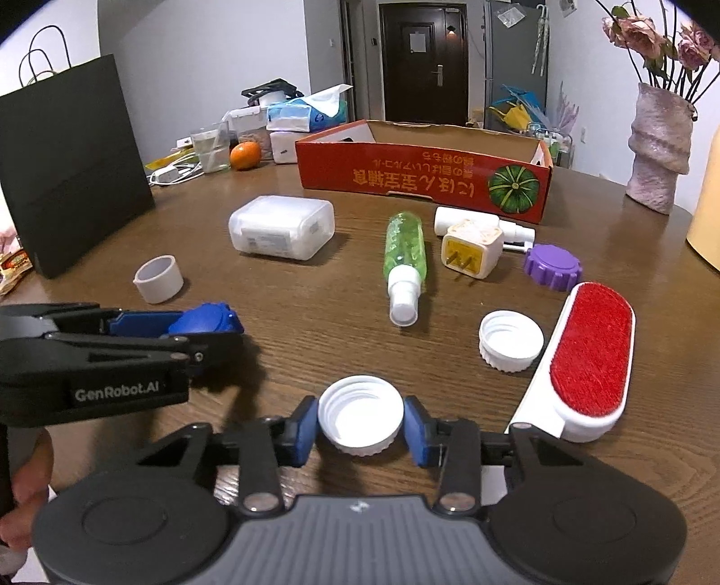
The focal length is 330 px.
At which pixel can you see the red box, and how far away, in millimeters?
(423,173), 359 millimeters

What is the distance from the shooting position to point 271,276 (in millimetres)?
279

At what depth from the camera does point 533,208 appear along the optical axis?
0.33m

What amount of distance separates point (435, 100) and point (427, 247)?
184.43 inches

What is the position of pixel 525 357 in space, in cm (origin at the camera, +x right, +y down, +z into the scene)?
(9.4, 1.8, 17.5)

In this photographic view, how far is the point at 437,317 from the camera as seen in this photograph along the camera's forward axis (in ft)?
0.74

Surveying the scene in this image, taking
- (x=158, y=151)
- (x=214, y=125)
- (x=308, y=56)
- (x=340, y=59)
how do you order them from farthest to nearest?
(x=158, y=151)
(x=340, y=59)
(x=308, y=56)
(x=214, y=125)

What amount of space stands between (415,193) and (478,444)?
14.09 inches

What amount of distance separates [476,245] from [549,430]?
0.15 m

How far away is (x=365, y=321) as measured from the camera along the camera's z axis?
228mm

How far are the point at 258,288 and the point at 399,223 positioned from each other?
129mm

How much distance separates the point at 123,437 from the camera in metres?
0.16

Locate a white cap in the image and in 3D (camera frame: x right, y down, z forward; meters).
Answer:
(360, 414), at (0.000, 0.039, 0.143)

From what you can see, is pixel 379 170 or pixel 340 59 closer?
pixel 379 170

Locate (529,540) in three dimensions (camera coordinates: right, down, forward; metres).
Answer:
(0.028, 0.036, 0.042)

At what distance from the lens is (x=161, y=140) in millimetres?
2830

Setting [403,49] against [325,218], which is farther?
[403,49]

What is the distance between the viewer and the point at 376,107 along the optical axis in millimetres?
3890

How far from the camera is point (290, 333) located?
223 mm

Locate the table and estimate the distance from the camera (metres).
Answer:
(293, 315), 0.237 metres
